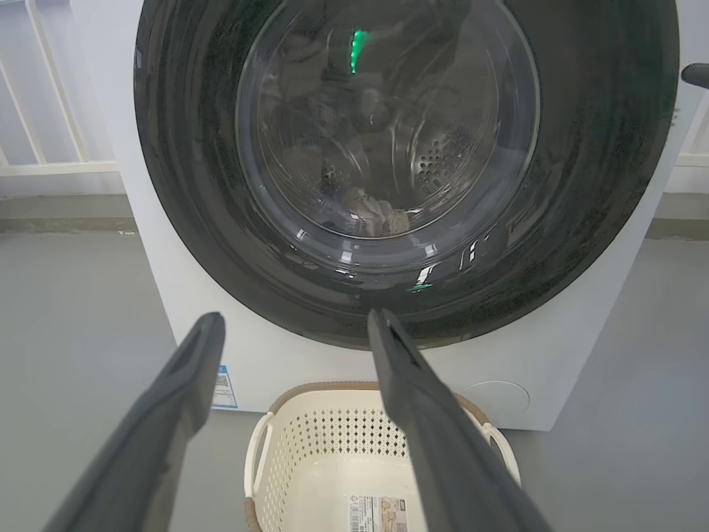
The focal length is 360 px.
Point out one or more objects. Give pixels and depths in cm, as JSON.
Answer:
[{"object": "big white washing machine", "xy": [294, 370], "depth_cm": 52.6}]

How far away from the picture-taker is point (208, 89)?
1.037 feet

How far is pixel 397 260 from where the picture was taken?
1.397ft

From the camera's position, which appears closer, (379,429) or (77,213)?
(379,429)

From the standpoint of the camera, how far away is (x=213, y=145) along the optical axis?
347 millimetres

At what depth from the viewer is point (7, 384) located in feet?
2.042

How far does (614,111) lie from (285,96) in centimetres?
27.9

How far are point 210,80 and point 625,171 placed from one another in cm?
37.0

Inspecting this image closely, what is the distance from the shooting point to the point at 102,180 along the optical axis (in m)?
1.133

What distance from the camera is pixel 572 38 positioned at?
0.281 m

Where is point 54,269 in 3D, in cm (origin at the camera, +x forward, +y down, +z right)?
(95.9, 1.2, -89.7)

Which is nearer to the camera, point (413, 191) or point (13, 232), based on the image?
point (413, 191)

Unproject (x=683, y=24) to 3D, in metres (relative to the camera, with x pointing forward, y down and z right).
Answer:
(0.298, -0.192, 0.263)

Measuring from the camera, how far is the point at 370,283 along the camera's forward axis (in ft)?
1.366

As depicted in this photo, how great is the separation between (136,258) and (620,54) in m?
1.126

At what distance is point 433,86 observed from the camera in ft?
1.108

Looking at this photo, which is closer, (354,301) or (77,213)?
(354,301)

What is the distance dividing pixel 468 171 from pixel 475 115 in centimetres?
5.4
